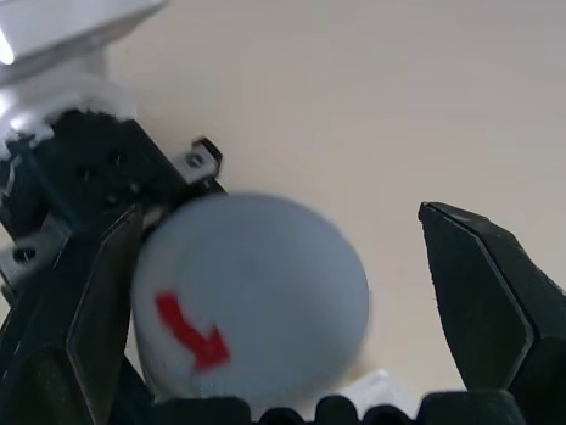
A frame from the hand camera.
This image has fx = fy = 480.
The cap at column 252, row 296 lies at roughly 11.2 cm from the camera.
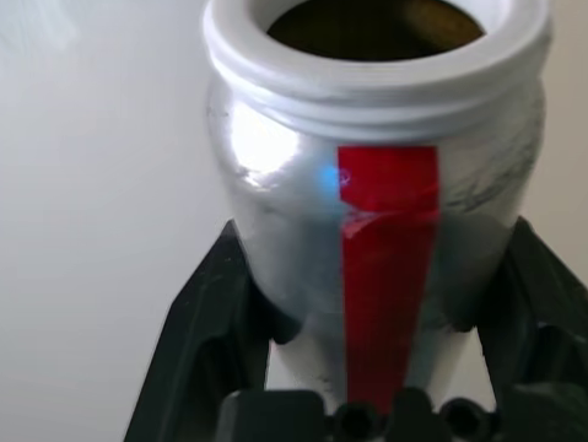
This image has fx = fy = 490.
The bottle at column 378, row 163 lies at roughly 6.0 cm from the camera.
